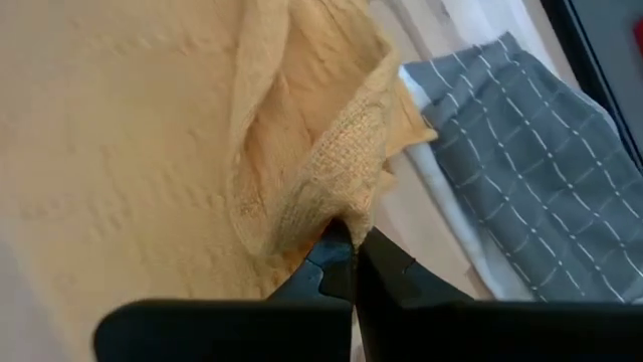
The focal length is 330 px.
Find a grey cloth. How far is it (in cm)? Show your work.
Location: (512, 172)
Edge pixels: (448, 226), (616, 132)
Size in pixels = sqrt((616 - 448)^2 + (226 - 132)^2) = 193 px
Real size ≈ 17.1 cm
Depth = focal length * real size / size in pixels = 330 * 17.1 / 193 = 29.2 cm
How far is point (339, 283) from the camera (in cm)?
6.4
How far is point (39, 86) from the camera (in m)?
0.180
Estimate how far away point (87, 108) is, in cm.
18.8
